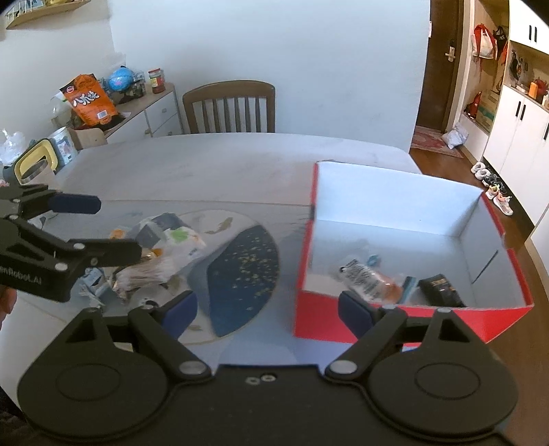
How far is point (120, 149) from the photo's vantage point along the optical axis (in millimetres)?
678

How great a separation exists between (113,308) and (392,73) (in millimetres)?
1245

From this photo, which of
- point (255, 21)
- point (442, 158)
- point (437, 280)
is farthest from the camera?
point (442, 158)

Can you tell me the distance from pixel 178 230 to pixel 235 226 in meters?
0.094

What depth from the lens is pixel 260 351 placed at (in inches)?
10.43

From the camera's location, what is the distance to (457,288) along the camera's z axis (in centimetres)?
29.2

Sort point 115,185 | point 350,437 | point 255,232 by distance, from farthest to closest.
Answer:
point 115,185
point 255,232
point 350,437

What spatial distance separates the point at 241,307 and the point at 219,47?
1168 millimetres

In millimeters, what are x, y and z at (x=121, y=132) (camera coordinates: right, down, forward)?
(-512, -364, 750)

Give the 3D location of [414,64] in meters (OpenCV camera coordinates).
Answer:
(0.638, -0.736, 0.781)

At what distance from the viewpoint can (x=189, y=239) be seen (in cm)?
34.7

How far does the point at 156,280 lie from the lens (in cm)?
28.8

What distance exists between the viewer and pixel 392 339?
2.73 inches

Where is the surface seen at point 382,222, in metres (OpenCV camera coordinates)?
(0.178, -0.019, 0.366)

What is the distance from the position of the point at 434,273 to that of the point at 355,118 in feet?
3.251

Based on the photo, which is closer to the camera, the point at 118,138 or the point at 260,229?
the point at 260,229

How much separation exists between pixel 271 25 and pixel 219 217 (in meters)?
0.973

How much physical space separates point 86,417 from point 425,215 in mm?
421

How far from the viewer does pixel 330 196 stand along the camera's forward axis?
1.151ft

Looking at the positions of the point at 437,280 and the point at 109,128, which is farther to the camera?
the point at 109,128

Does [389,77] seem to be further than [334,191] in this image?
Yes

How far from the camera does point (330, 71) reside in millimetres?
946

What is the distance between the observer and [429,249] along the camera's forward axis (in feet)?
1.103
